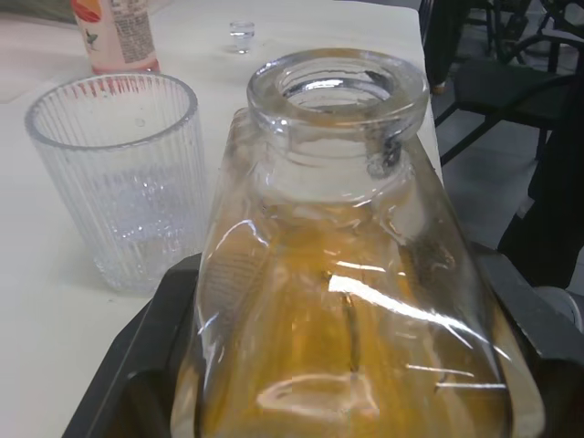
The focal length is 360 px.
Prompt: Tell me how far into the scene the surface at 161,94 sits, measured from the camera. I need it in millimetres.
Response: 184 millimeters

Prompt: Identify whichever of the surface at 94,177 and the surface at 109,245 lies farther from the camera.
Response: the surface at 109,245

Prompt: Can you tell me whether the surface at 118,90 or the surface at 121,15 is closer to the camera?
Response: the surface at 118,90

Prompt: How far is the surface at 106,181 from me, looking through this camera in millimetres?
Response: 146 millimeters

Prompt: What depth does the camera see the surface at 63,172 at in millimetres?
Response: 146 millimeters

